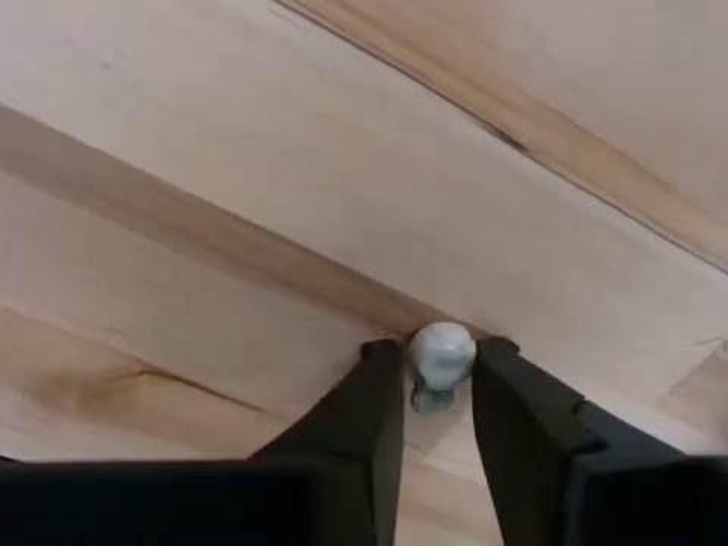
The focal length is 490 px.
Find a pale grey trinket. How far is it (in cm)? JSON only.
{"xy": [440, 349], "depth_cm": 8.5}
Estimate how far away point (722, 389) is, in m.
0.100
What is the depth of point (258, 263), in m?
0.080
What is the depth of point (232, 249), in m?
0.079
